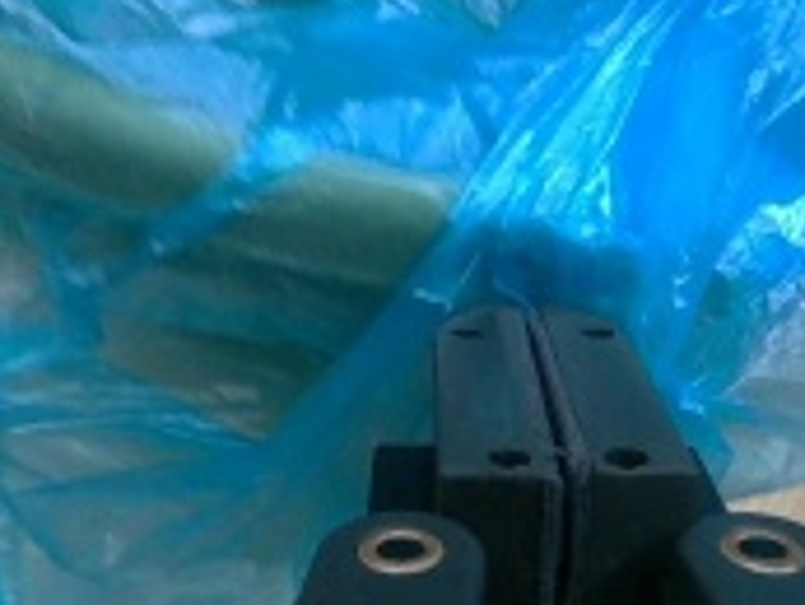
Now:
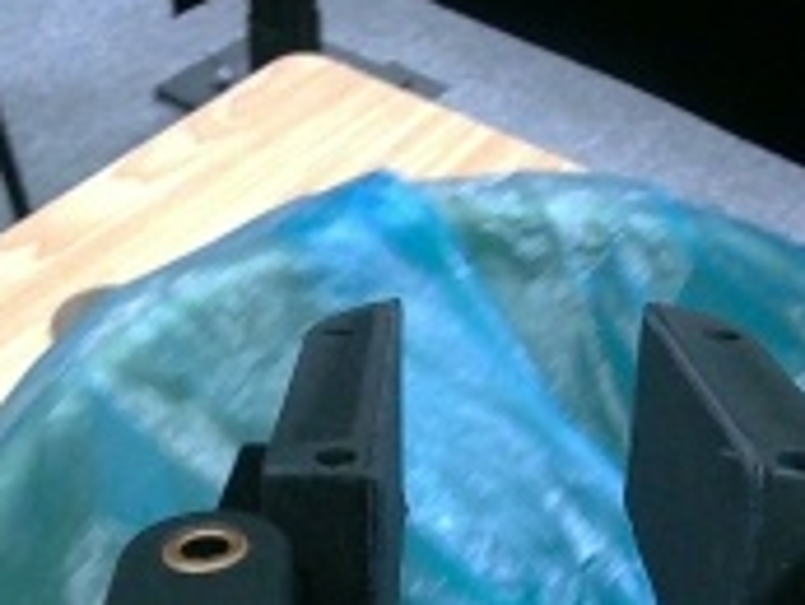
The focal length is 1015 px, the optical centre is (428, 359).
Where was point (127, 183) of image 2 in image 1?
out of view
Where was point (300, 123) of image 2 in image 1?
out of view
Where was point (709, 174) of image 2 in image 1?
hidden
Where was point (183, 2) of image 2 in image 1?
out of view
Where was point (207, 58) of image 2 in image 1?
out of view
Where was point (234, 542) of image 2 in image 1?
on the gripper
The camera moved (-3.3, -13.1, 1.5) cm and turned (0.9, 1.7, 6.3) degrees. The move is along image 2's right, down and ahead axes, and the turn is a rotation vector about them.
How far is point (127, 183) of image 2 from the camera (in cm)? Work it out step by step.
Same point in image 1: out of view, so can't triangulate
Estimated depth ~ 53.6 cm
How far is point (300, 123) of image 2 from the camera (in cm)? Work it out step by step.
Same point in image 1: out of view, so can't triangulate
Estimated depth ~ 58.4 cm
